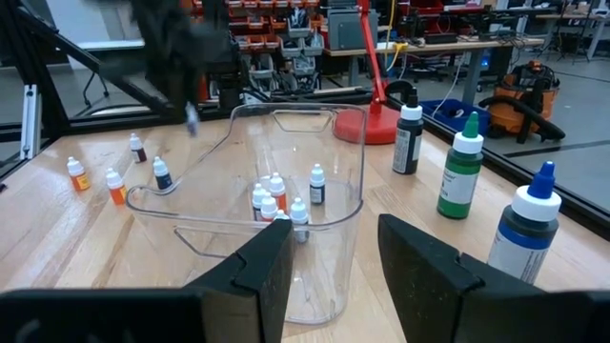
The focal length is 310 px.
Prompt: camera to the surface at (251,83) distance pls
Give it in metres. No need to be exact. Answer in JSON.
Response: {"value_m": 0.71}

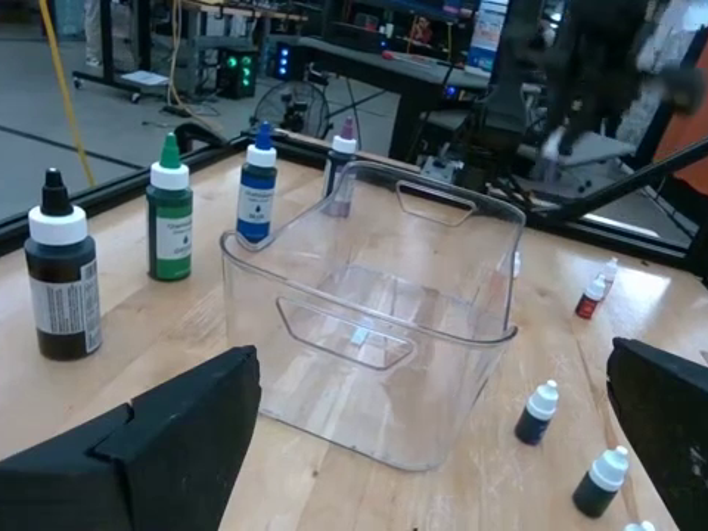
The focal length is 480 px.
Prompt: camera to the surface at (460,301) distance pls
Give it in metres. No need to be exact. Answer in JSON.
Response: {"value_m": 0.45}

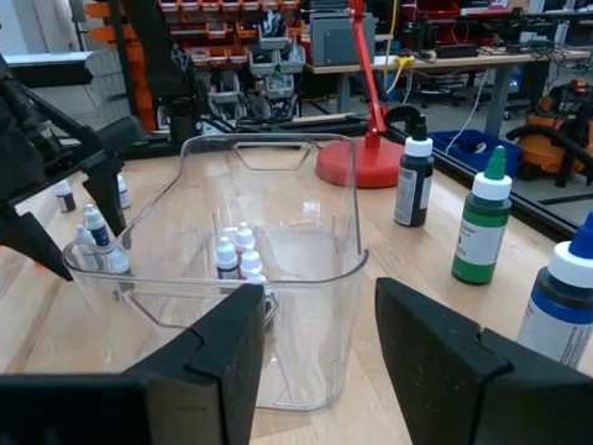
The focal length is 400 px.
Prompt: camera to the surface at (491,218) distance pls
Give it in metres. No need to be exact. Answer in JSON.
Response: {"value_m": 0.33}

